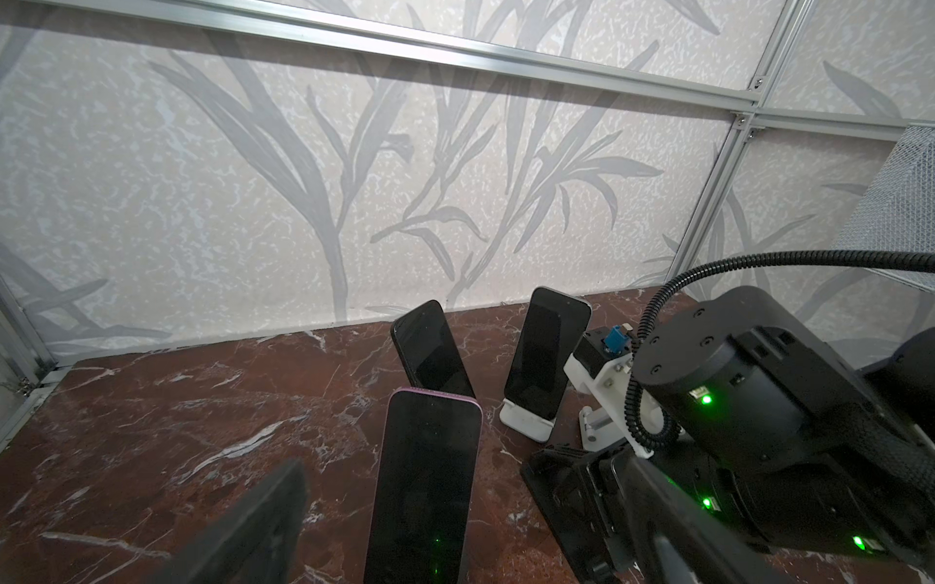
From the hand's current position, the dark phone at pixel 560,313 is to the right.
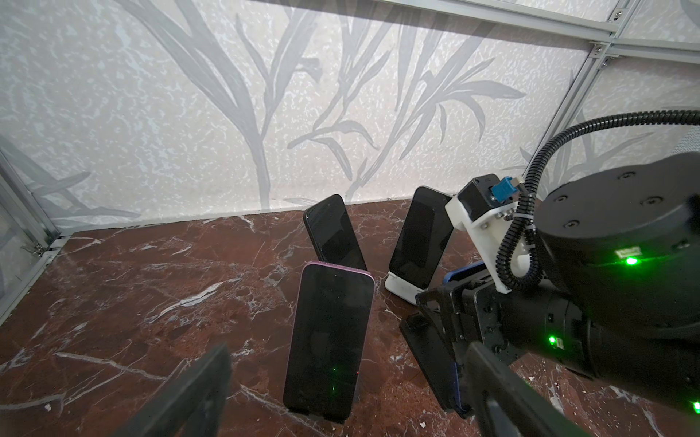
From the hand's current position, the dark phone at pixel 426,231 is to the right.
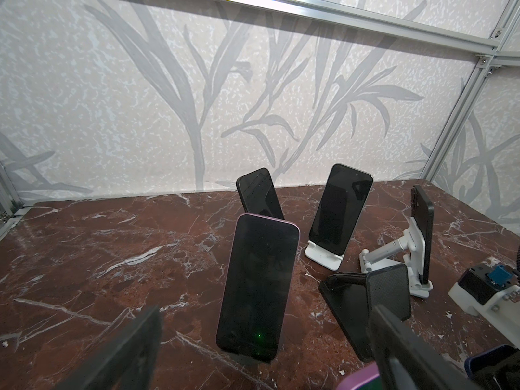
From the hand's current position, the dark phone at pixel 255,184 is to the left.
